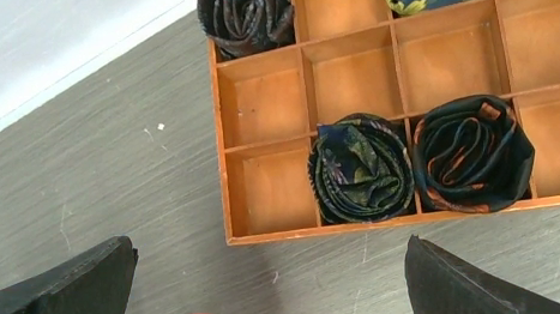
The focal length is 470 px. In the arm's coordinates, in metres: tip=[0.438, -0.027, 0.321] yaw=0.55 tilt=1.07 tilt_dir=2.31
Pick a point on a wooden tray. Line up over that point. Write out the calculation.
Wooden tray: at (551, 42)
Going straight down, the gripper lands at: (380, 261)
Error right in the picture: about 0.152 m
Error up in the picture: about 0.181 m
Picture right, in the arm's axes = (cos(yaw), sin(yaw)) = (cos(0.55), sin(0.55)) = (0.853, 0.523)
Picture up, in the arm's axes = (-sin(yaw), cos(yaw)) = (-0.523, 0.853)
Move = error right * picture right + error up * picture up = 0.152 * (0.853, 0.523) + 0.181 * (-0.523, 0.853) = (0.035, 0.234) m
New position = tip + move = (0.438, -0.027) + (0.035, 0.234) = (0.473, 0.207) m
Length of the move = sqrt(0.035^2 + 0.234^2) = 0.237 m
Lined up to begin with (within 0.02 m)? 0.237 >= 0.02, so no
